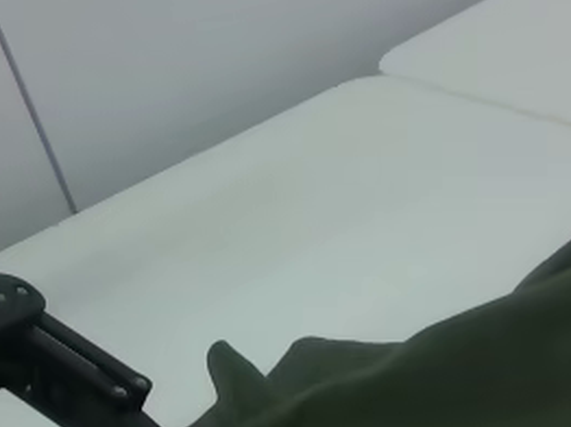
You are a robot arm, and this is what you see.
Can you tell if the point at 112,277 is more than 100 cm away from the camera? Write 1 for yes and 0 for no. 0
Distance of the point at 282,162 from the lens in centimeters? 79 cm.
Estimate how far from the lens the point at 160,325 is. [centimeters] 65 cm.
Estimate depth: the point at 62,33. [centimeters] 84 cm.
